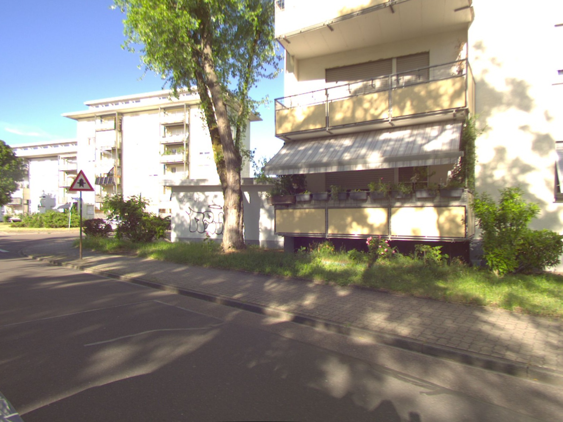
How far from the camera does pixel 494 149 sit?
9.07 meters

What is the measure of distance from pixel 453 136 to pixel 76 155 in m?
63.8

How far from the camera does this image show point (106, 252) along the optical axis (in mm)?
13679

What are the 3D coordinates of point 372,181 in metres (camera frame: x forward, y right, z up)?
(10.57, 2.67, 0.84)

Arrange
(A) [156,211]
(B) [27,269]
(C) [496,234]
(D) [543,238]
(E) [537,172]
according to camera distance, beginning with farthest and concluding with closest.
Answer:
(A) [156,211] → (B) [27,269] → (E) [537,172] → (C) [496,234] → (D) [543,238]

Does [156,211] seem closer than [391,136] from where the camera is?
No

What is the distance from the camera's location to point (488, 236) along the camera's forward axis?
26.4 ft

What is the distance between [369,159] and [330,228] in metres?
2.07

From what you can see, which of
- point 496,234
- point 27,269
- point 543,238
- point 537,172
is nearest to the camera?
point 543,238

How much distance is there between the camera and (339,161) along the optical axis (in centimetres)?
837

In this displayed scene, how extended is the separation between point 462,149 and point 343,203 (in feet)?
9.58

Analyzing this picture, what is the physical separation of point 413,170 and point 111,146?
5322cm

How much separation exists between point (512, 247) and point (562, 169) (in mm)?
3435

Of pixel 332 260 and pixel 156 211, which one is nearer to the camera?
pixel 332 260

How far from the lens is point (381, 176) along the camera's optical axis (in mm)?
10487

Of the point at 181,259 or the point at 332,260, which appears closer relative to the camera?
the point at 332,260

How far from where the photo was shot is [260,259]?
9.27 meters

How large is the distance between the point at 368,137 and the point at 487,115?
3032 millimetres

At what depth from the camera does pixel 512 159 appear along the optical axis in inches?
351

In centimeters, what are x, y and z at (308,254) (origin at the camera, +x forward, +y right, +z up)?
(909, 68, -109)

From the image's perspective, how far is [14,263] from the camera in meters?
11.2

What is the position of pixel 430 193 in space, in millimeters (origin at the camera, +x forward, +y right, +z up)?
(7882, 3255, 370)

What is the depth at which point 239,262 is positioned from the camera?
918 centimetres
